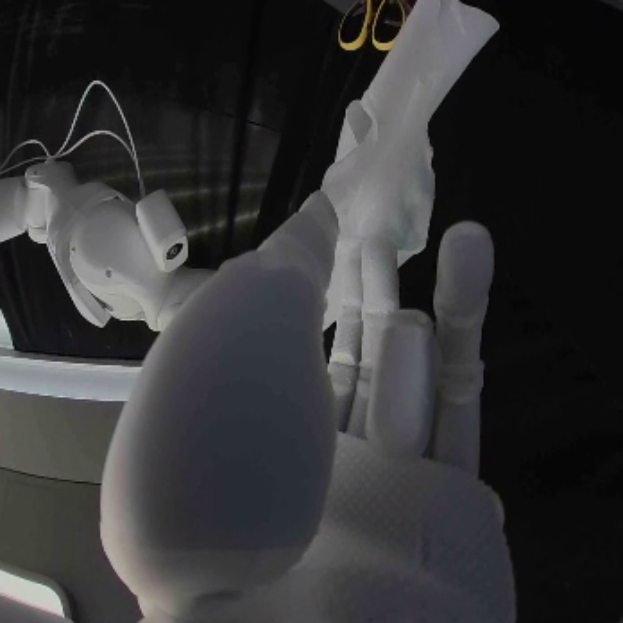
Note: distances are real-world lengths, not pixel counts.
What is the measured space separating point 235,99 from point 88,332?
128.0 cm

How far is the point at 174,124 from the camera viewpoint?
31.24 inches

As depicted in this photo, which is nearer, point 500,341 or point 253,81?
point 500,341

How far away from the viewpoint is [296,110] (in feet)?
3.13

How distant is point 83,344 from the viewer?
1.05 metres

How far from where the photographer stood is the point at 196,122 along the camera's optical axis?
0.83 metres

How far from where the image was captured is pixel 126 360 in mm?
1252

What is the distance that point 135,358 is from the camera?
4.177 feet

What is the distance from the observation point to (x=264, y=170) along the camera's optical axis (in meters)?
1.07

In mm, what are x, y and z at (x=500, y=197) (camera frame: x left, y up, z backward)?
(-439, 209, -448)

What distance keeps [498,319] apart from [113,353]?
181.0 cm

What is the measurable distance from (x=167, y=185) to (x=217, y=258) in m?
0.40

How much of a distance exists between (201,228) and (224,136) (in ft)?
1.23

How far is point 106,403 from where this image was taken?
1.04 m

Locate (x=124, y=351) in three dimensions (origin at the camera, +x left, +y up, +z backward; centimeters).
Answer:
(114.0, -19.5, -121.1)

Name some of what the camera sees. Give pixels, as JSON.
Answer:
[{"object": "sheet", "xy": [398, 151]}]
